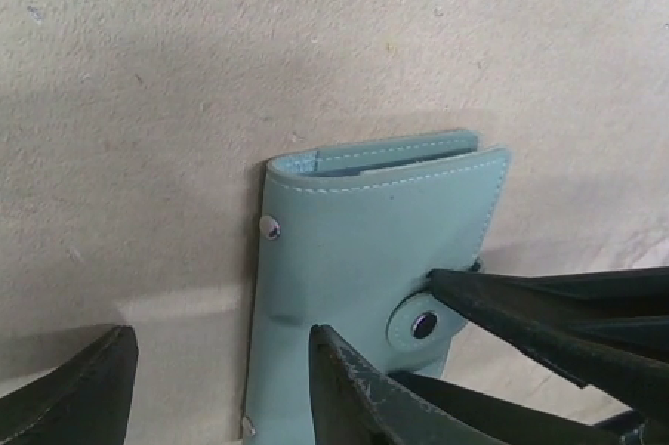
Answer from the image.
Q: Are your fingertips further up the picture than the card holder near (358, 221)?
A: No.
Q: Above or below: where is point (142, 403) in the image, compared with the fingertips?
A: In the image, point (142, 403) is below the fingertips.
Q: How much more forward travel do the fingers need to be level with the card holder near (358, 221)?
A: Approximately 2.1 cm.
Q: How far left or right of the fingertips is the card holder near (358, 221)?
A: 3.5 cm to the right, approximately.
